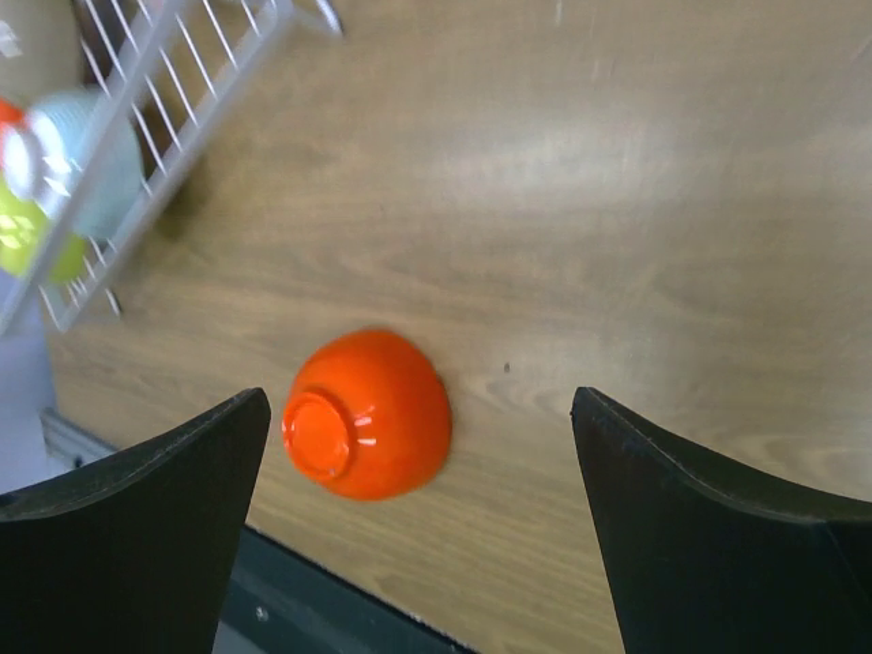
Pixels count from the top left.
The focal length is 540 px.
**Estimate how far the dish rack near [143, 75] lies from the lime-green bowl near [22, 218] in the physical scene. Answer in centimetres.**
25.1

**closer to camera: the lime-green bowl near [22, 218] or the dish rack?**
dish rack

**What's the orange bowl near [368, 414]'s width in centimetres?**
10.0

